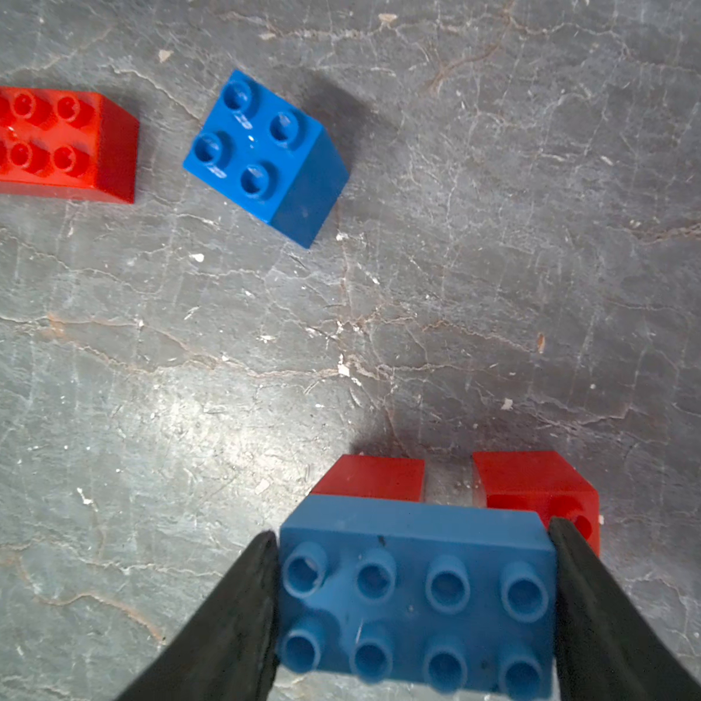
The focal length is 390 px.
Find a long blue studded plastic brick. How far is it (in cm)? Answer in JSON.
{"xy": [420, 587], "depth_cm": 9.2}
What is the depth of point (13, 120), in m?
0.143
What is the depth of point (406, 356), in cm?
15.4
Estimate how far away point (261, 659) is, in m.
0.064
